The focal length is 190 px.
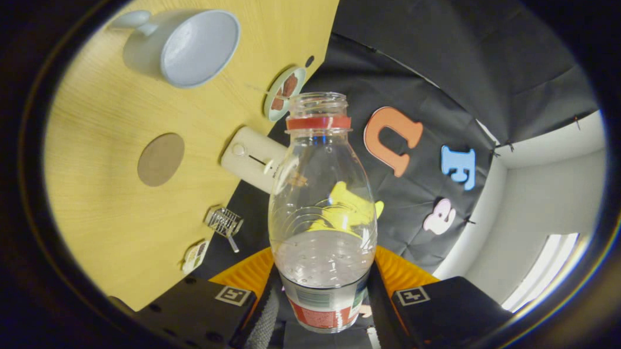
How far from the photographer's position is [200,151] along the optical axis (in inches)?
14.82

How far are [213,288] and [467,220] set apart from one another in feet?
5.19

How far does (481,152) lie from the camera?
1011mm

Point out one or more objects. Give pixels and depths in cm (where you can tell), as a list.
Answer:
- wooden tabletop (113,220)
- small plate (285,92): 54.8 cm
- white box (251,158): 45.2 cm
- little wire basket (225,222)

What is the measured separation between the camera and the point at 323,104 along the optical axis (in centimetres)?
9.0

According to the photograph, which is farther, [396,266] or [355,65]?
[355,65]

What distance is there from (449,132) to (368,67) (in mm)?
667

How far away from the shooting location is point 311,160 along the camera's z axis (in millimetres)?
93

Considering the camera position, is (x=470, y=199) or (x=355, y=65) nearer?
(x=355, y=65)

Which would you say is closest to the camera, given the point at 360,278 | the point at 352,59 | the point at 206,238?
the point at 360,278

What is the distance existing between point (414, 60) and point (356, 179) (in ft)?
3.61

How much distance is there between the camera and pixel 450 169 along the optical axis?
989mm

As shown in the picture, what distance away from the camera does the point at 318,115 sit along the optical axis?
0.09 m

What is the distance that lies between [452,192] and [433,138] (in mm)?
438

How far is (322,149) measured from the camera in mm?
93

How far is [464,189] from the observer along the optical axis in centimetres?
101.8

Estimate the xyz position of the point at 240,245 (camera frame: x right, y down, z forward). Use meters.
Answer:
(-0.334, 0.385, 0.813)

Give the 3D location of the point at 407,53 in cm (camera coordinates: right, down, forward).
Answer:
(49.5, -72.9, 72.7)
